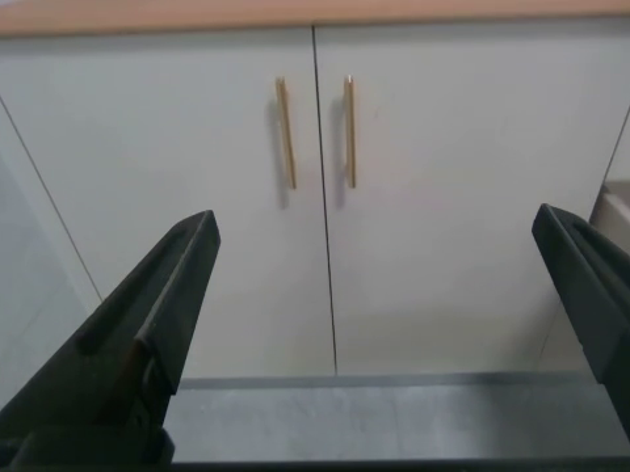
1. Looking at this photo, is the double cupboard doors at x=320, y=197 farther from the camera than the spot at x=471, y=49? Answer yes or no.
Yes.
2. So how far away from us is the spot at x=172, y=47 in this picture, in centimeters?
51.0cm.
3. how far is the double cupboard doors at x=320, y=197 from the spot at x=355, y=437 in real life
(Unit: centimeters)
53.1cm.
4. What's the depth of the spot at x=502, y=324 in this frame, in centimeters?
76.0cm.
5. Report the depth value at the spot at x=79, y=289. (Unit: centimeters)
74.5cm.
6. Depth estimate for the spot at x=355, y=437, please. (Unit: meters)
0.864m.
